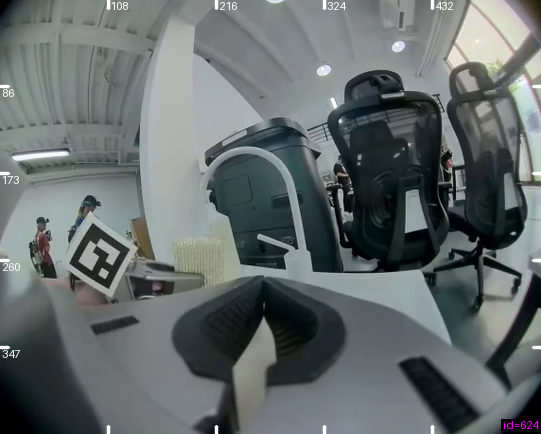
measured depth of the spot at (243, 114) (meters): 2.197
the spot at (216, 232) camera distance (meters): 0.399
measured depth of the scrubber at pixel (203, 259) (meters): 0.224
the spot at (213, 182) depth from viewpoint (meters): 0.707
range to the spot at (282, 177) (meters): 0.541
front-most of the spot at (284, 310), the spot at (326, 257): spot at (284, 310)
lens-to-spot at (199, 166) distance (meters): 0.623
